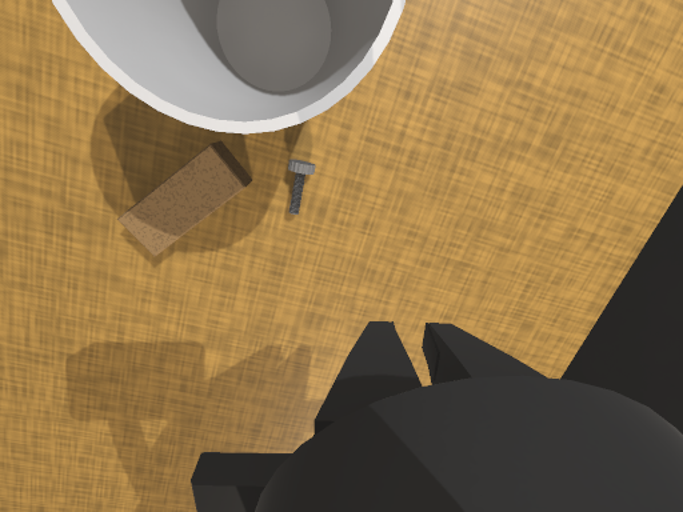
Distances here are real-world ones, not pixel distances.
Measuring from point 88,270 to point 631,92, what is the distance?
327 millimetres

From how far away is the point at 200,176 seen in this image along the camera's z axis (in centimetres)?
17.7

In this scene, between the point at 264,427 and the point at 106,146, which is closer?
the point at 106,146

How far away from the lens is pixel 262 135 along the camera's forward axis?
194 millimetres

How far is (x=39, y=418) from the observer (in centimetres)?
25.2

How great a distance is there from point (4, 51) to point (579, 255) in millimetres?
336

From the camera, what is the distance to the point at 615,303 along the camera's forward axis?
0.519 m

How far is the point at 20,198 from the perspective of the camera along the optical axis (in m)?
0.197

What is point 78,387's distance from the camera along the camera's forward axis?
0.802ft

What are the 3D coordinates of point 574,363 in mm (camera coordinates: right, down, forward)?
(363, 167, 559)

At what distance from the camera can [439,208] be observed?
21.5 centimetres

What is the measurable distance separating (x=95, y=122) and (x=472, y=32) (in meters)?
0.199

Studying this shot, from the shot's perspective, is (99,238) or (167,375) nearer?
(99,238)

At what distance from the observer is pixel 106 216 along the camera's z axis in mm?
204

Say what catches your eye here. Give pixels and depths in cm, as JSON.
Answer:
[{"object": "bolt", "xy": [299, 182], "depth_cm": 19.5}, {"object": "box", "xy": [186, 198], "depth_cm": 18.0}]

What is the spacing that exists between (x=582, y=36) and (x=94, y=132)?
0.850 ft

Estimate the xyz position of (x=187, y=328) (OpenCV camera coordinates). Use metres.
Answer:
(-0.100, 0.047, 0.234)

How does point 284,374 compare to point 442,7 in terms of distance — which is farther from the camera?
point 284,374
